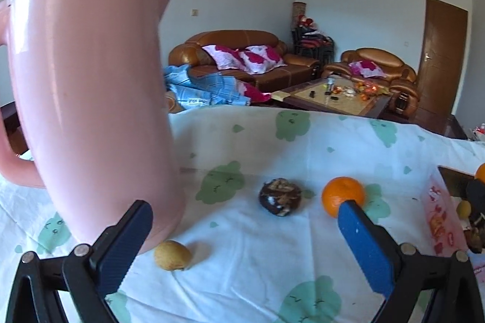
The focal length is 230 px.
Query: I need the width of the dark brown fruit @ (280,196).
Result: Somewhere near 42 millimetres.
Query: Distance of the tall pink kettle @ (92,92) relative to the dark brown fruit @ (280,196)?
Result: Straight line: 179 millimetres.
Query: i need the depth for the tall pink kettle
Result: I'd say 108 millimetres.
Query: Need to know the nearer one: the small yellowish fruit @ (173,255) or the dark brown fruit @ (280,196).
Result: The nearer one is the small yellowish fruit.
